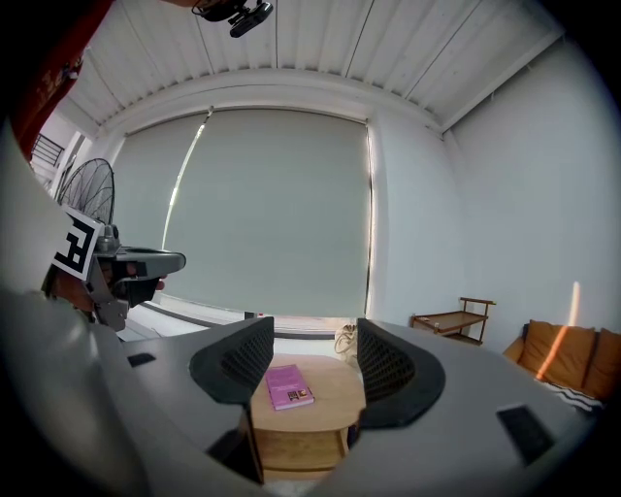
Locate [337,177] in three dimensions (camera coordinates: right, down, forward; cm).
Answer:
(20.6, -63.1, 118.5)

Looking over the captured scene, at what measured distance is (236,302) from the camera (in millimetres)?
997

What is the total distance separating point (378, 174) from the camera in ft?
3.661

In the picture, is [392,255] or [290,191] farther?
[290,191]

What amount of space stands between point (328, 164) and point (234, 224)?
3.116ft

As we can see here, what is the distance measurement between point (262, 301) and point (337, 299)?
1.882 ft

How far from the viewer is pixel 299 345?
3.177ft

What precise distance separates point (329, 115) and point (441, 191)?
4.649 feet

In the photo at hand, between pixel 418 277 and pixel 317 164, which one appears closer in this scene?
pixel 418 277

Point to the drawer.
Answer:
[297, 450]

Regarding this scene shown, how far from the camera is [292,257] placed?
1.080m

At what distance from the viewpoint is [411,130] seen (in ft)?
3.690

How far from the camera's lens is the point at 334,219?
1.147 meters

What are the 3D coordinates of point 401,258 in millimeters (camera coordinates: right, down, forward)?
(642, 68, 971)

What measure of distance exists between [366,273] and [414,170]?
103.6 cm

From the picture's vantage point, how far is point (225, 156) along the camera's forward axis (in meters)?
1.073

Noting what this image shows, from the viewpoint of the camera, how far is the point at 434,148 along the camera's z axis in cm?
115.3
